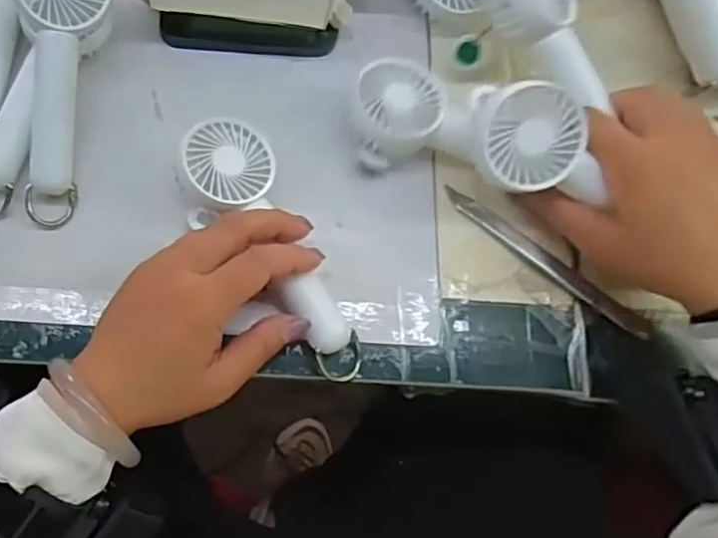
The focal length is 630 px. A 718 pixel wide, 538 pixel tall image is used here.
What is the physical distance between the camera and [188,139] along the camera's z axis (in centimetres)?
34.9

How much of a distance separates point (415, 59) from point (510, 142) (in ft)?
0.365

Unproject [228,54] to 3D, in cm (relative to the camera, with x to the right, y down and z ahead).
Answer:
(-9.1, -14.8, 42.1)

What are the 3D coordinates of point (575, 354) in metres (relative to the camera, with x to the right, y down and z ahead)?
(0.117, 0.048, 0.407)

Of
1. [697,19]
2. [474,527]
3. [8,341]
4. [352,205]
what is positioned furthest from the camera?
[474,527]

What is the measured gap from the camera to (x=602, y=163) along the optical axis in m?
0.376

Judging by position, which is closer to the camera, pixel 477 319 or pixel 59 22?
pixel 59 22

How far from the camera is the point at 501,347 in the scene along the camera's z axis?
0.400 metres

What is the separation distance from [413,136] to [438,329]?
0.113m

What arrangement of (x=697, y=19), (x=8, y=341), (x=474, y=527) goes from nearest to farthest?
(x=8, y=341), (x=697, y=19), (x=474, y=527)

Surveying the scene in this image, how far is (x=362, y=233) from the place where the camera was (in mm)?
395

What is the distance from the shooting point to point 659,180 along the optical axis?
1.192ft

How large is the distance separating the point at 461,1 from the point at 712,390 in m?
0.260

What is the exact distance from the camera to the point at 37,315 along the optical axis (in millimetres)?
337

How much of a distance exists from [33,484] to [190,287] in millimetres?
122

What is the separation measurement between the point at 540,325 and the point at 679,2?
0.216m

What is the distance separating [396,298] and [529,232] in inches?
3.62

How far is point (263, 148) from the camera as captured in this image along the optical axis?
0.372 m

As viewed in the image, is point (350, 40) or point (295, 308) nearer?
point (295, 308)

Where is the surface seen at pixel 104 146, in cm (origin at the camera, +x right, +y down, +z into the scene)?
(-15.8, -7.6, 36.6)

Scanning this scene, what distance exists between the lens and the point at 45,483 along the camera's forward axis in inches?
11.15

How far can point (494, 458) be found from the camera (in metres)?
0.552
